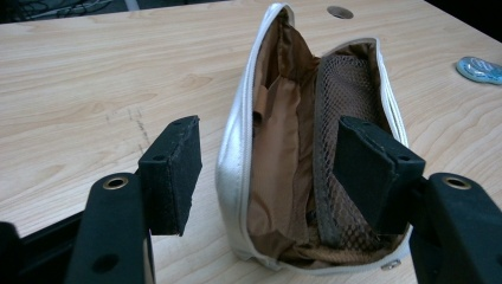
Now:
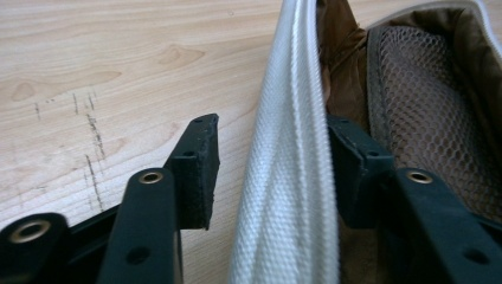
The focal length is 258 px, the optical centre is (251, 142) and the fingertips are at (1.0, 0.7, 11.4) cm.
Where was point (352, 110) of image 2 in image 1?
[309, 110]
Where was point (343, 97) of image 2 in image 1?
[306, 103]
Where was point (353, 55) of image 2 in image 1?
[314, 74]
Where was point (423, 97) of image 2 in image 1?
[347, 100]
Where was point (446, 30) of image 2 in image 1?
[367, 56]
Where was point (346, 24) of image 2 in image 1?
[305, 55]
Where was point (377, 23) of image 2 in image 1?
[328, 52]
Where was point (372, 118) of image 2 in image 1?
[316, 115]
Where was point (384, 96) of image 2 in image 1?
[323, 100]
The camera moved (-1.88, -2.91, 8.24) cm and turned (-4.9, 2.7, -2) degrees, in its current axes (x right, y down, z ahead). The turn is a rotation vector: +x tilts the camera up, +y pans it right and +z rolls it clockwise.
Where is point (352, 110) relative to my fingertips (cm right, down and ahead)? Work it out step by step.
Same point in image 1: (309, 110)
Lens distortion: small
Without the rotation = (309, 110) rotated by (4.9, -2.7, 2) degrees = (299, 90)
Disparity in x = 299 - 352 = -53 px
Pixels from centre = 299 - 251 = 48 px
Depth = (focal length · move right - pixels from centre · move ahead) / disparity = (258 · (-1.88) - 48 · 8.24) / (-53) = (-485.04 - 395.52) / (-53) = -880.56 / (-53) = 16.6 cm
Right of the camera = (x - centre x) · depth / focal length = (352 - 251) · 16.6 / 258 = 6.5 cm
Down from the camera = (y - centre y) · depth / focal length = (110 - 142) · 16.6 / 258 = -2.1 cm
From the fingertips = (right, down, depth) - fingertips = (6.5, -2.1, 16.6) - (1.0, 0.7, 11.4) = (5.5, -2.8, 5.2) cm
Would closing now pinch that exact spot? no
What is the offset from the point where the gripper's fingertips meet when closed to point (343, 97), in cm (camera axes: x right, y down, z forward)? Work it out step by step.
Same point in image 1: (306, 103)
Lens distortion: small
Without the rotation = (306, 103) rotated by (4.9, -2.7, 2) degrees = (296, 82)
Disparity in x = 296 - 343 = -47 px
Pixels from centre = 296 - 251 = 45 px
Depth = (focal length · move right - pixels from centre · move ahead) / disparity = (258 · (-1.88) - 45 · 8.24) / (-47) = (-485.04 - 370.8) / (-47) = -855.84 / (-47) = 18.2 cm
Right of the camera = (x - centre x) · depth / focal length = (343 - 251) · 18.2 / 258 = 6.5 cm
Down from the camera = (y - centre y) · depth / focal length = (97 - 142) · 18.2 / 258 = -3.2 cm
From the fingertips = (right, down, depth) - fingertips = (6.5, -3.2, 18.2) - (1.0, 0.7, 11.4) = (5.5, -3.9, 6.8) cm
Would closing now pinch that exact spot? no
